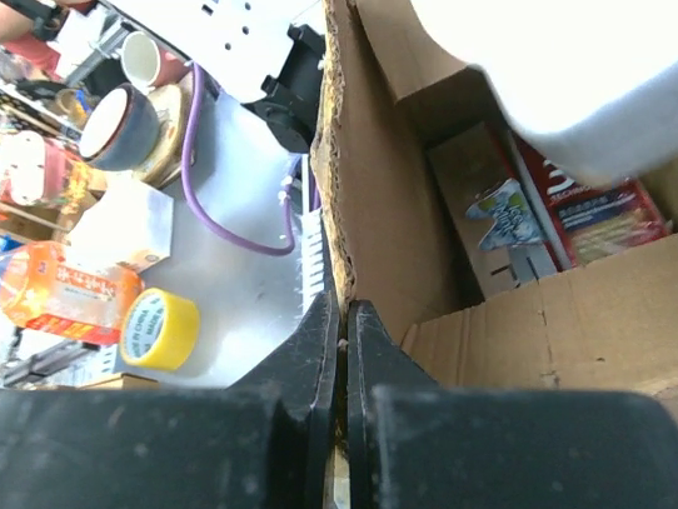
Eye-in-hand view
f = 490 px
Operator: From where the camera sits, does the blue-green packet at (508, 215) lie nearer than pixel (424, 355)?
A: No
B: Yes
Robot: A
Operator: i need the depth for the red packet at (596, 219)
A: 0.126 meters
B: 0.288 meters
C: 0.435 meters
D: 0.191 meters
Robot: B
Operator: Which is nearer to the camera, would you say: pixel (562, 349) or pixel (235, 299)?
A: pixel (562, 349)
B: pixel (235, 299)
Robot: A
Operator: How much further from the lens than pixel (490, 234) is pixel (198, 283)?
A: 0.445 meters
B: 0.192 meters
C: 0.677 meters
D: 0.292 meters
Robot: D
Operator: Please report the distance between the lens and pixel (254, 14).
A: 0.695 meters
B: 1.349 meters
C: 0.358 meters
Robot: C
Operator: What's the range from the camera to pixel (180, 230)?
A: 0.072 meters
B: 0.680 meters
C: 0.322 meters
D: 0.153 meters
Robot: B
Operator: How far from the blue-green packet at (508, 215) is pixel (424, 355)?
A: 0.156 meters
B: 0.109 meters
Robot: A
